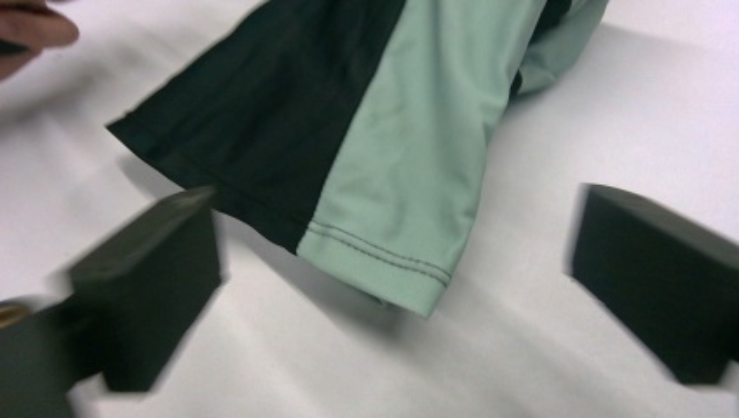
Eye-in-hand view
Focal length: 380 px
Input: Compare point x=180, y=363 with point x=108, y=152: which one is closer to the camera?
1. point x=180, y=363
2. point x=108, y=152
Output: 1
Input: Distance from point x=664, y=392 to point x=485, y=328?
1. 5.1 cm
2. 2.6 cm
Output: 1
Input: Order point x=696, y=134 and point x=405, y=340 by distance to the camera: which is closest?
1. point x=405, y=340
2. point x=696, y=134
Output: 1
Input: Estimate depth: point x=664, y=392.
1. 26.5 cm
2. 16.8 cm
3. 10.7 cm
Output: 3
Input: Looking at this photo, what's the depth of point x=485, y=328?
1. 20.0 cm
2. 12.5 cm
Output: 2
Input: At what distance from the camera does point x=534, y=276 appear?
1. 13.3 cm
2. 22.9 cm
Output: 1
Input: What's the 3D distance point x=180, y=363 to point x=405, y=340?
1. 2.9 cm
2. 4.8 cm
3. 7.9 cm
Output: 3
